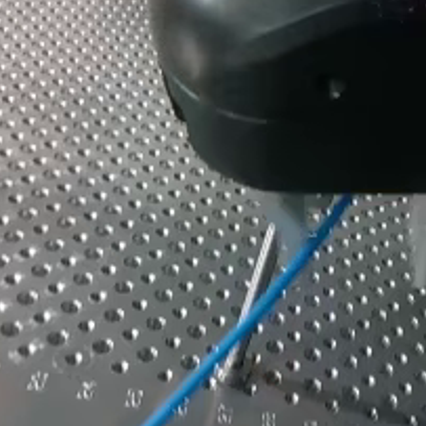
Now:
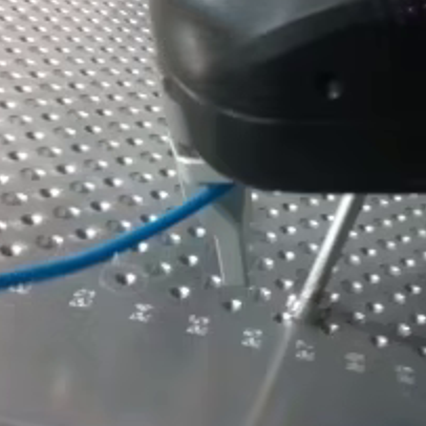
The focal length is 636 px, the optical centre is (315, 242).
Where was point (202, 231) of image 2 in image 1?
[145, 304]
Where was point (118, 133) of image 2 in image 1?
[76, 207]
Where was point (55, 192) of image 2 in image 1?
[17, 276]
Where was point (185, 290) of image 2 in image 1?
[126, 365]
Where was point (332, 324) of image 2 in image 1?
[253, 385]
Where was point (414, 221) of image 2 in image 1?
[343, 271]
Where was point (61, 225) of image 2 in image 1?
[21, 311]
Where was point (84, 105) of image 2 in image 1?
[47, 181]
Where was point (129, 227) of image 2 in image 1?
[79, 307]
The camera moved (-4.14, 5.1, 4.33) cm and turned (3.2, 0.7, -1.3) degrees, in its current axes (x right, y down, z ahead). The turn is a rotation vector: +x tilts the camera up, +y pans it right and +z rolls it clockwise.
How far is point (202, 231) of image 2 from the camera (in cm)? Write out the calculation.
Same point in image 1: (145, 304)
Lens distortion: small
With the camera's turn undone = (145, 304) rotated by (-3.2, -0.7, 1.3) degrees = (134, 336)
Disparity in y = 336 - 231 = 105 px
Pixels from centre = 336 - 242 = 94 px
Depth = (focal length * move down - pixels from centre * move ahead) / disparity = (636 * 5.1 - 94 * 4.33) / 105 = (3243.6 - 407.02) / 105 = 2836.58 / 105 = 27.0 cm
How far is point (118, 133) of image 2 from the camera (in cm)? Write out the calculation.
Same point in image 1: (76, 207)
Lens distortion: small
With the camera's turn undone = (76, 207) rotated by (-3.2, -0.7, 1.3) degrees = (68, 237)
Disparity in y = 237 - 133 = 104 px
Pixels from centre = 237 - 242 = -5 px
Depth = (focal length * move down - pixels from centre * move ahead) / disparity = (636 * 5.1 - (-5) * 4.33) / 104 = (3243.6 - (-21.65)) / 104 = 3265.25 / 104 = 31.4 cm
